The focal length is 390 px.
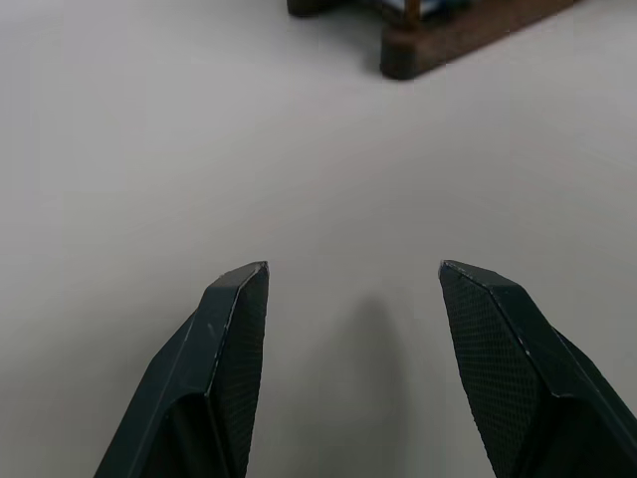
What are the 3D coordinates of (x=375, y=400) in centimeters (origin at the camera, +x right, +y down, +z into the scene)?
(1.4, 4.0, 9.9)

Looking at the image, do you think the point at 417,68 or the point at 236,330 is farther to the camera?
the point at 417,68

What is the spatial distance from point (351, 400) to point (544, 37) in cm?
21.7

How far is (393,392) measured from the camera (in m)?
0.10

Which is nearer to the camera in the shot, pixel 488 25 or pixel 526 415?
pixel 526 415

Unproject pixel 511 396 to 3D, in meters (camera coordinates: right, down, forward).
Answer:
(0.032, 0.026, 0.066)

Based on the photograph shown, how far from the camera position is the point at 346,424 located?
95 millimetres

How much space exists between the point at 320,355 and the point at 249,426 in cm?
3.5

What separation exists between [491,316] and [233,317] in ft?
0.15

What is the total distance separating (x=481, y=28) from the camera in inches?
7.66

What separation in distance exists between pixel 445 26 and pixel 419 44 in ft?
0.06

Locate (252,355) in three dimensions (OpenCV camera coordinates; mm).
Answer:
(-14, 24, 82)

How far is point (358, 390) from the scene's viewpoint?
0.330 feet

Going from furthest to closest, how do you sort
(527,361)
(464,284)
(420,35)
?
(420,35) > (464,284) > (527,361)

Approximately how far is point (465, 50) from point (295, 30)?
9.6cm

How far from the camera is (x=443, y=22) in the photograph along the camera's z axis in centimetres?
18.6

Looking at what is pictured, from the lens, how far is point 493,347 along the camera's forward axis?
71mm

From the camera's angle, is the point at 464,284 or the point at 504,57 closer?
the point at 464,284

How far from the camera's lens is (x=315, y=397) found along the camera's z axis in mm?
99

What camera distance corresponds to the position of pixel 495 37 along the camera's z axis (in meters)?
0.21

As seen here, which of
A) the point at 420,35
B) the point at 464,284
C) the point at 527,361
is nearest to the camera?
the point at 527,361

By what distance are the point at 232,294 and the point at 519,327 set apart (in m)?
0.05

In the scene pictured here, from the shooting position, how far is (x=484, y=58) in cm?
19.9
